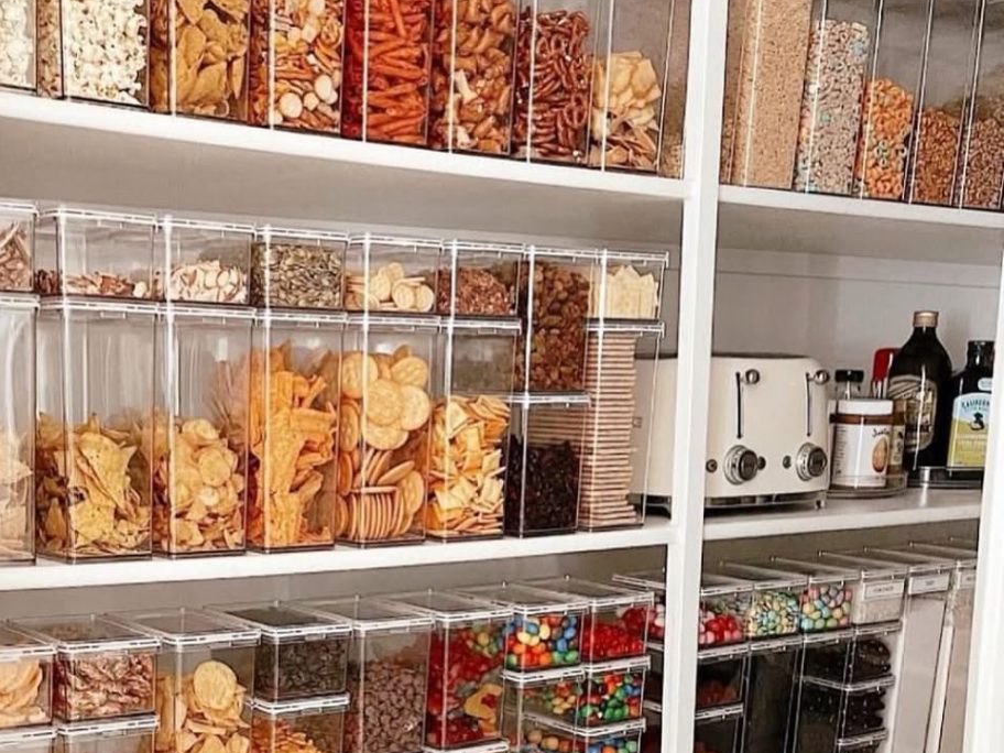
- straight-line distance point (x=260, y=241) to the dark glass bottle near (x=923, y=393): 1.20 m
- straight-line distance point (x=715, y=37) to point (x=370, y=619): 0.80 m
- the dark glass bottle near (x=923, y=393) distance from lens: 3.19 m
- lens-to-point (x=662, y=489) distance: 2.72 m
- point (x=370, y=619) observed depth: 2.52 m
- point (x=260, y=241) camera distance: 2.40 m
